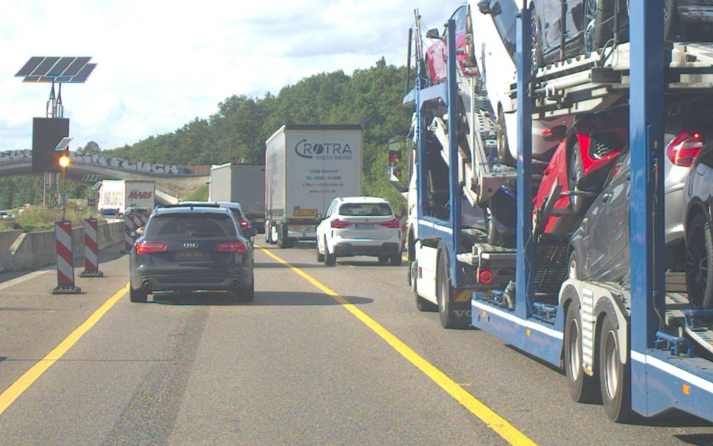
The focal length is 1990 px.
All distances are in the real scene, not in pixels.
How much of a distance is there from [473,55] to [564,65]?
3929 millimetres

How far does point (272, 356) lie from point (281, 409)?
15.9 ft

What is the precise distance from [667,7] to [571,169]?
628 centimetres

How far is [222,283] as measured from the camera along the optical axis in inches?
1124

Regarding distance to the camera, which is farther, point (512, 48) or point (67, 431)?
point (512, 48)

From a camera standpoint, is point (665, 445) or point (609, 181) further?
point (609, 181)

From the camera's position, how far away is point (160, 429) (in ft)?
42.8

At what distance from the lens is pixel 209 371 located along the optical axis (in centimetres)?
1774

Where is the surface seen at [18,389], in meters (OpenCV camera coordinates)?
(-2.70, 1.32, 15.81)

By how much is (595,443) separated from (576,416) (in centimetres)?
168

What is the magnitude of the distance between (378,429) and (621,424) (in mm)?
1667

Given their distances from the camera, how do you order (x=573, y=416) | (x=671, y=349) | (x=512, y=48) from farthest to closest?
(x=512, y=48) → (x=573, y=416) → (x=671, y=349)

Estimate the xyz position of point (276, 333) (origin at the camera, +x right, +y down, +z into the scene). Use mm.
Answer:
(-909, 1250, 22591)

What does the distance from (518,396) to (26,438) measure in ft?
14.3

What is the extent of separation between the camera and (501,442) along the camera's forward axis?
12.6 m

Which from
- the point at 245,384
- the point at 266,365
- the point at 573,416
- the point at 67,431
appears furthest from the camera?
the point at 266,365

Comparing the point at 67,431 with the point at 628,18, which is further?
the point at 628,18

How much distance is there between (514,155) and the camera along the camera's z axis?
22.5m

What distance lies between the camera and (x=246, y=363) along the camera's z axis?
18.7 meters

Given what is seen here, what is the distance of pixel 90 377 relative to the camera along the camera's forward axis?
56.0ft

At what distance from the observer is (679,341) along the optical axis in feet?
38.9

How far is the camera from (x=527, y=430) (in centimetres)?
1329

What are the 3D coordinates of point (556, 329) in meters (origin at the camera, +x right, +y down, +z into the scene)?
(1.65, 0.88, 16.54)
